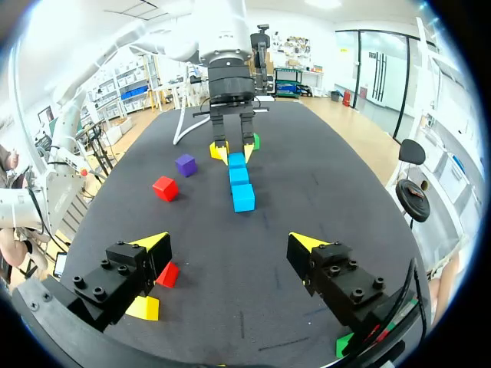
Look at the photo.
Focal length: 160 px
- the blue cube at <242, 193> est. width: 0.03 m
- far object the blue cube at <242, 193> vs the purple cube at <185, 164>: the purple cube
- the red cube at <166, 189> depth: 0.25 m
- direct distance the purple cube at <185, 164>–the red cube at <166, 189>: 0.07 m
